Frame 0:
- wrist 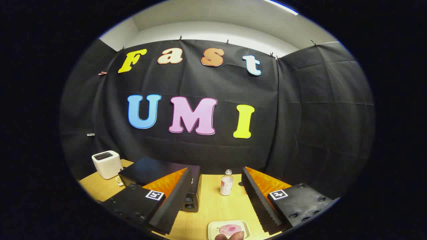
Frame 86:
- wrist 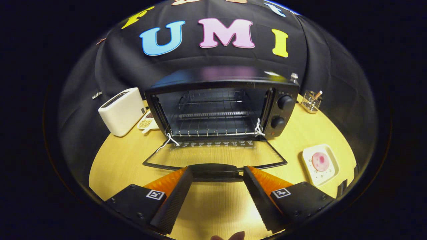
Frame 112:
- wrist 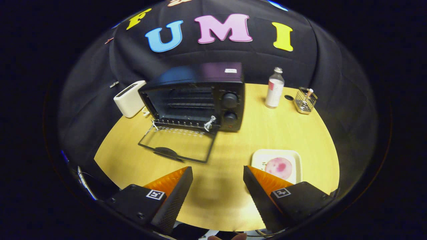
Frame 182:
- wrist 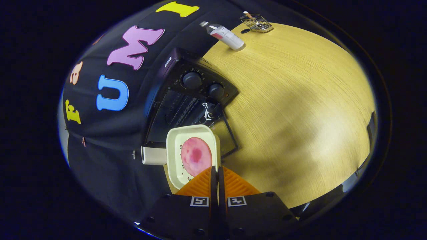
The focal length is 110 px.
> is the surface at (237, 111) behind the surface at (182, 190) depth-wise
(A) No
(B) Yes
B
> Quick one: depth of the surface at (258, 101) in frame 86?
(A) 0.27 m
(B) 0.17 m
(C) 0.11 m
A
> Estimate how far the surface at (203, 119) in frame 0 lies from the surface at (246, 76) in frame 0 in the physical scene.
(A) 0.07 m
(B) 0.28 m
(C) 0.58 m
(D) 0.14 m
C
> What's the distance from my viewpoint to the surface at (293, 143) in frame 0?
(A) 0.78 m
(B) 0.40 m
A
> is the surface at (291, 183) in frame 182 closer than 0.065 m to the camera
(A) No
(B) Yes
A
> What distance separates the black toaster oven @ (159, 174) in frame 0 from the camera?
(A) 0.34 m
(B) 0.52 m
A
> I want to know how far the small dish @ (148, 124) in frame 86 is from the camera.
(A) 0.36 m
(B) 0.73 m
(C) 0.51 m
A
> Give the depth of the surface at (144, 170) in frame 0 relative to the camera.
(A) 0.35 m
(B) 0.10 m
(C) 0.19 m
A
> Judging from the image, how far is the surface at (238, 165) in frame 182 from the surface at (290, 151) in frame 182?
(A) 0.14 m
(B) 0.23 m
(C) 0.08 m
A
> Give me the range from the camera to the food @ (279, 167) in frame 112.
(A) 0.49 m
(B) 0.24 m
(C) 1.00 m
B
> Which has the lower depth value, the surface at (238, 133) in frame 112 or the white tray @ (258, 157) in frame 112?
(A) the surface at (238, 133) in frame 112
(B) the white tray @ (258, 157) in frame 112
B
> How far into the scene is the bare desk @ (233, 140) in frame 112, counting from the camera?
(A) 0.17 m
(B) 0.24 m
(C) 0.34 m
C
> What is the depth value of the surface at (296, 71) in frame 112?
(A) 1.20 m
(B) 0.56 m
B
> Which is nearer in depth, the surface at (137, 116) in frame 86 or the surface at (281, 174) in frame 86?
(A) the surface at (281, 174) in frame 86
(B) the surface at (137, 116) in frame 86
A
